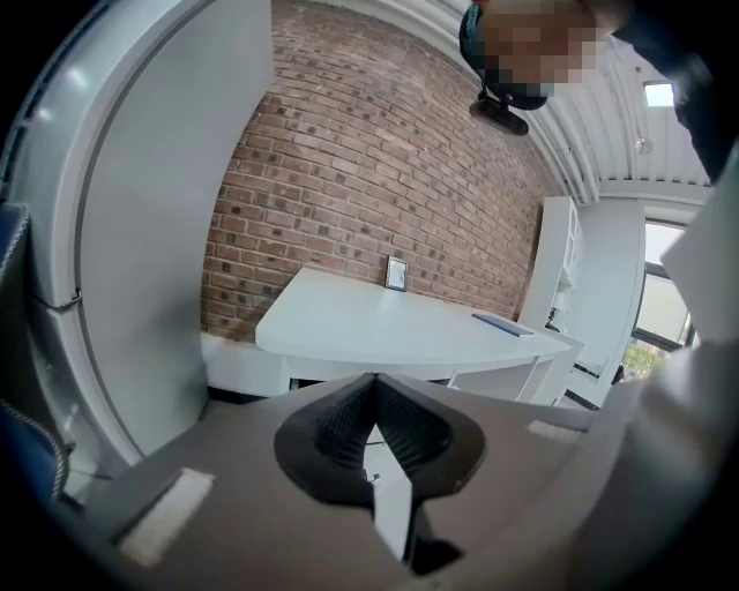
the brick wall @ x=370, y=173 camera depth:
654 millimeters.
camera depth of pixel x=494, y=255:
1024 millimeters.
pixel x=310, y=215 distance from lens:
624 millimeters.
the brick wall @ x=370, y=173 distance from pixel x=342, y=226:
262 millimeters.
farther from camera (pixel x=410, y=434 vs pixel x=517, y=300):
Pixel x=517, y=300.
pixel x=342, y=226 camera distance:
676 millimeters.
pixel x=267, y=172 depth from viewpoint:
525 millimeters.
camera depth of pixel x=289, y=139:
513 millimeters.
